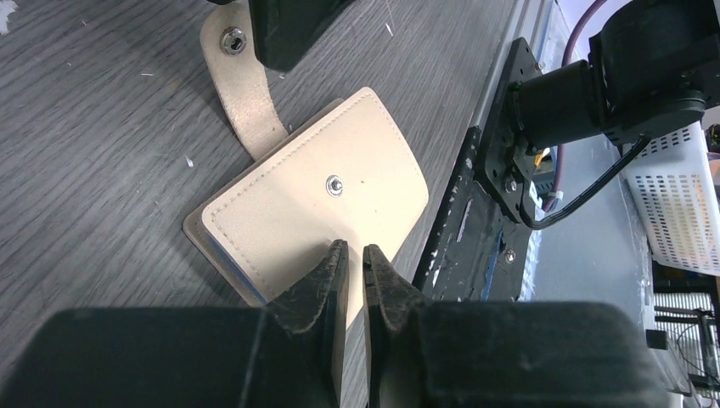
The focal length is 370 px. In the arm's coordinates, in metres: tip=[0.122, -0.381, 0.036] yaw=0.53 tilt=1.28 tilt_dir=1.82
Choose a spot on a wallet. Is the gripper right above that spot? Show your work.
Wallet: at (336, 187)
Where the gripper would land: (320, 256)
Error right in the picture ≈ -0.008 m (measured parallel to the ground, though from here the point appears right of the landing spot)
Error up in the picture ≈ 0.026 m
Picture right, in the arm's axes = (cos(yaw), sin(yaw)) = (cos(0.53), sin(0.53)) = (0.863, 0.506)
Picture up, in the arm's axes = (-sin(yaw), cos(yaw)) = (-0.506, 0.863)
Move = error right · picture right + error up · picture up = -0.008 · (0.863, 0.506) + 0.026 · (-0.506, 0.863) = (-0.020, 0.018) m
New position = tip + move = (0.122, -0.381) + (-0.020, 0.018) = (0.102, -0.363) m
Length of the move = √((-0.020)² + 0.018²) = 0.027 m
Lined up (within 0.02 m)? 0.027 ≥ 0.02, so no
